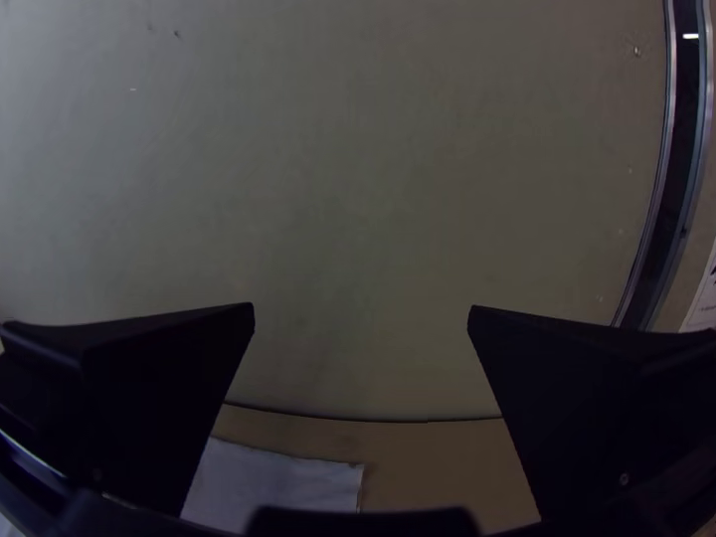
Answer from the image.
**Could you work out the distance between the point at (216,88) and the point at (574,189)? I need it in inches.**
About 17.7 in

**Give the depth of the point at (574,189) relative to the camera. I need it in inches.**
About 14.0 in

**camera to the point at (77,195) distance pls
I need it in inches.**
About 15.4 in

